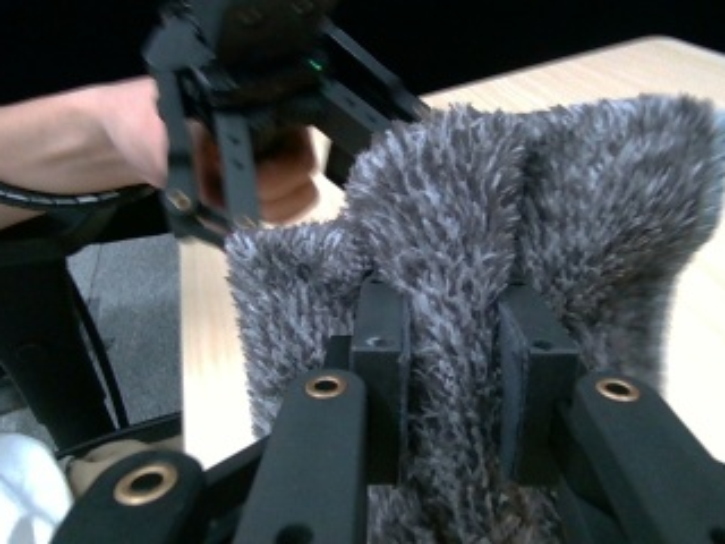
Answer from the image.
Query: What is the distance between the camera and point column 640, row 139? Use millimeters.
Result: 85 millimetres.
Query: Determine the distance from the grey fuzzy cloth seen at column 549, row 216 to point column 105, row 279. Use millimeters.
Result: 1691 millimetres.
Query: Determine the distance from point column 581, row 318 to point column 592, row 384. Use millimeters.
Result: 29 millimetres.
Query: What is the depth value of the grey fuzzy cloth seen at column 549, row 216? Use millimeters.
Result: 89 millimetres.
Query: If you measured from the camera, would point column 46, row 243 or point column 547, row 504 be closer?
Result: Point column 547, row 504.
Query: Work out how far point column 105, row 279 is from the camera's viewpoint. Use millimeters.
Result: 1564 millimetres.
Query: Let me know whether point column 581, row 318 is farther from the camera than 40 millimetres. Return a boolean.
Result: True
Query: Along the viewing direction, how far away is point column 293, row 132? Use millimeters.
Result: 213 millimetres.
